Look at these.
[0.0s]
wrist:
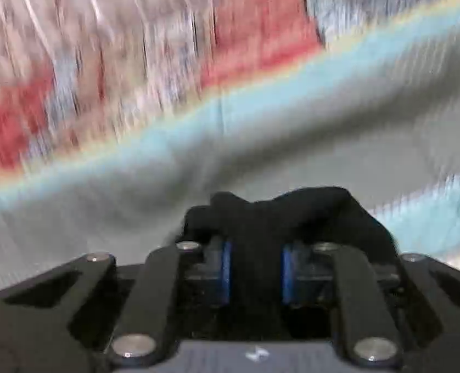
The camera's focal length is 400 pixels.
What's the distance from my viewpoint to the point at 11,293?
I'd say 2.9 in.
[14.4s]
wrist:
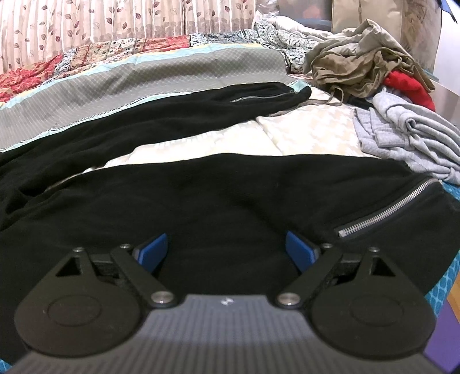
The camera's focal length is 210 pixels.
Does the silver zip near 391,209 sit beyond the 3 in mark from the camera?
yes
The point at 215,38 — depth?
It's about 36.3 in away.
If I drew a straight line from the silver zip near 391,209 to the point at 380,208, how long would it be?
I'd say 0.5 in.
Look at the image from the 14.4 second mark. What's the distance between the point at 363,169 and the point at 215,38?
Best guess: 42.1 in.
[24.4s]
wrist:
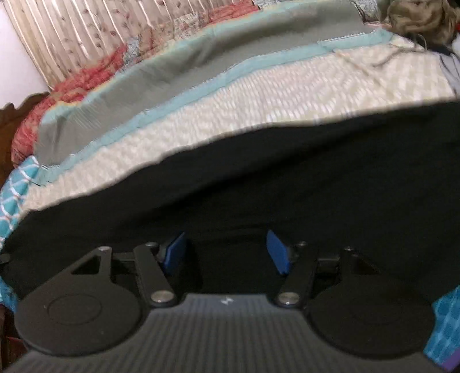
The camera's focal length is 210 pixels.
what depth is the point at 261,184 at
Approximately 6.5 in.
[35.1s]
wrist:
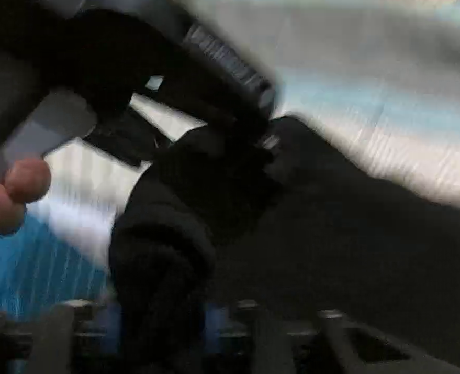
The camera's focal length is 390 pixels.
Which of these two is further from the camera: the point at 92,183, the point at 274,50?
The point at 274,50 is farther.
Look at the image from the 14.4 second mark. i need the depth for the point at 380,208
The camera is 5.9 in from the point at 380,208.
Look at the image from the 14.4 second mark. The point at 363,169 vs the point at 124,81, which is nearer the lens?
Pretty sure it's the point at 363,169.
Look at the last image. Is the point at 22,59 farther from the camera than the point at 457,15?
no
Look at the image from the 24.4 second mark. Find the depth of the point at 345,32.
Looks like 14.6 in.
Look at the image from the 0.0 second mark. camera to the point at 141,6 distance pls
Somewhere near 44.4 in.
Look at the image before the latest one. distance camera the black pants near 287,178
Looks like 6.3 in.
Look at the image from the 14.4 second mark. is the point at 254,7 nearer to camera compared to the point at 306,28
no
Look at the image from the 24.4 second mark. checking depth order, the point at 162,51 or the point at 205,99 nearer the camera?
The point at 205,99 sits closer.
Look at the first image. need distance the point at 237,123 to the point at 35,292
That's roughly 19.1 in.
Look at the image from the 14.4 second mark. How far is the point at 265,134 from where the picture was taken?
Somewhere near 10.7 in.
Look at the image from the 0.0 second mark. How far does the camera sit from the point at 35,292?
Roughly 3.0 in from the viewpoint.
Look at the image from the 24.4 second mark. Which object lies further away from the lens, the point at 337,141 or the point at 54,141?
My answer is the point at 54,141.
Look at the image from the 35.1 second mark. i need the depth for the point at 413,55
About 22.9 in from the camera.
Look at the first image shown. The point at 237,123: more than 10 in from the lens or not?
yes
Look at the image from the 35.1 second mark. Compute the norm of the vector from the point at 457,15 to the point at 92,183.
The distance is about 24.7 in.
